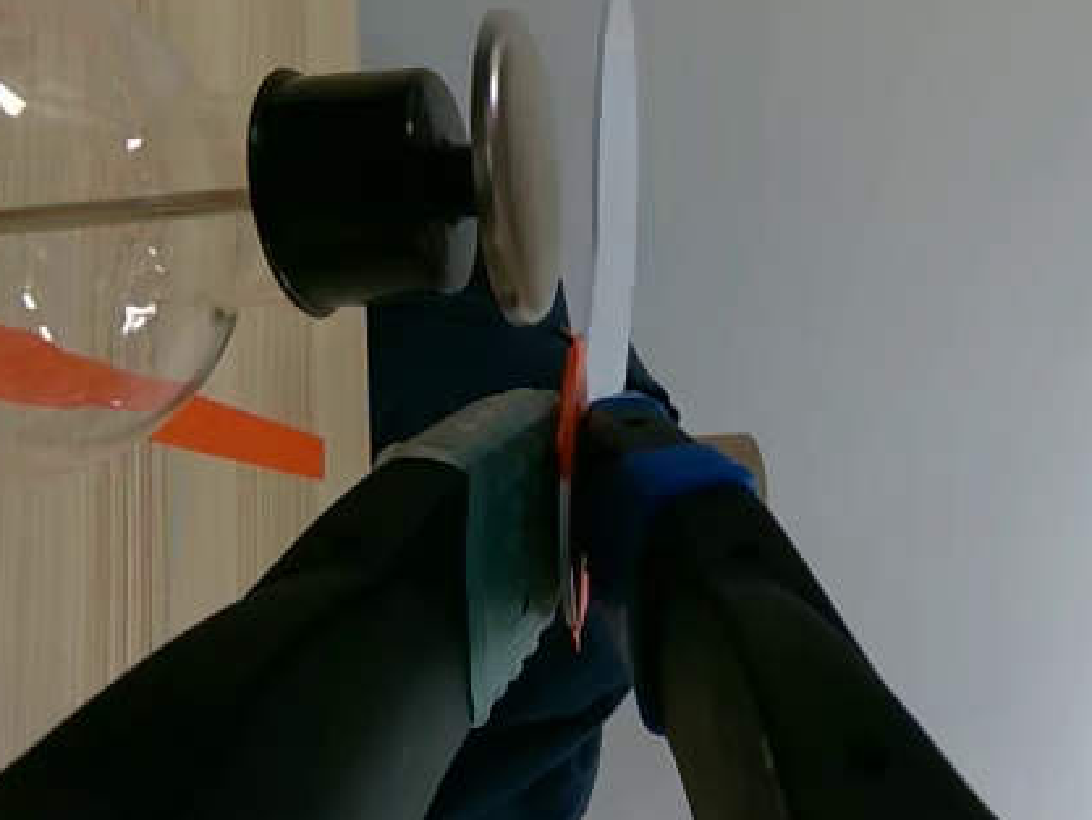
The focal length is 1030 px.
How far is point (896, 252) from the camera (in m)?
1.040
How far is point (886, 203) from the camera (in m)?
1.014
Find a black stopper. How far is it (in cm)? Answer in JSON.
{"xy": [357, 182], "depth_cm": 15.0}
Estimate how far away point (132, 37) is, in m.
0.331
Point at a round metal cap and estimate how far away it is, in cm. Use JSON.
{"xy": [511, 161], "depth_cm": 14.8}
